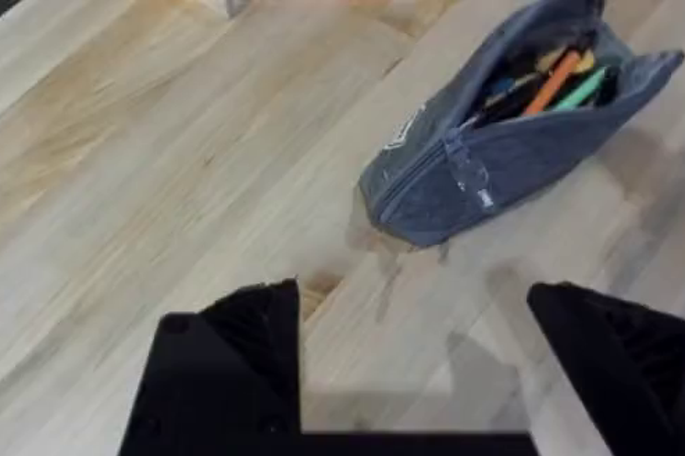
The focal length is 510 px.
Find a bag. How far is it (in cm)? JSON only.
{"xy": [502, 136], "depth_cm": 30.8}
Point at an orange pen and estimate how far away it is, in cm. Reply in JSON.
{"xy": [555, 84], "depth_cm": 36.9}
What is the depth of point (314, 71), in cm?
43.4
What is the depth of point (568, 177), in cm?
39.1
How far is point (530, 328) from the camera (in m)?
0.35
